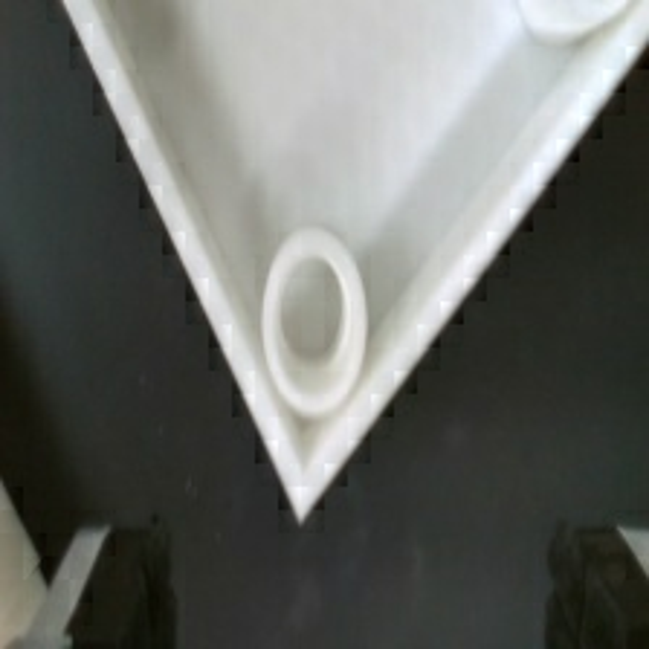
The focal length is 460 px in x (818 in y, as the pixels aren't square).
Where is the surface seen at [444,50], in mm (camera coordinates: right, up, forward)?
(42, 55, 167)

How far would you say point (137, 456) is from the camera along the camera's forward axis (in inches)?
6.61

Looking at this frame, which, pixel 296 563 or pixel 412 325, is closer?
pixel 412 325

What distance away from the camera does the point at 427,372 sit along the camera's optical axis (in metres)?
0.175

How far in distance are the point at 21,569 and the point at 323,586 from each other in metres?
0.108

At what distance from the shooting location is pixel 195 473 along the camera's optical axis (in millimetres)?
170

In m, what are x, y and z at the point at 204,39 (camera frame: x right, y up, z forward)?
(-0.043, 0.055, 0.160)

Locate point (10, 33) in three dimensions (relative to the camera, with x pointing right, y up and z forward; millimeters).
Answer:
(-108, 55, 155)

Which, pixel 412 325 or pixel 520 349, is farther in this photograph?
pixel 520 349

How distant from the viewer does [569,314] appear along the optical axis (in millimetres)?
180

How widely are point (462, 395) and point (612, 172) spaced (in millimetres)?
76

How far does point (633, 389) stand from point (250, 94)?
164 mm

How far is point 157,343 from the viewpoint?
166 millimetres

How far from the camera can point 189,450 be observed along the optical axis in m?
0.169

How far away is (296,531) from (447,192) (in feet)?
0.301

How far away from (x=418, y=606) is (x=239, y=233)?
0.352 ft

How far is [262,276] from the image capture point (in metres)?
0.166

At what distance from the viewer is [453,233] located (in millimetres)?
166

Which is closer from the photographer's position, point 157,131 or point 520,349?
point 157,131

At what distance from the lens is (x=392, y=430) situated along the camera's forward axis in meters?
0.175
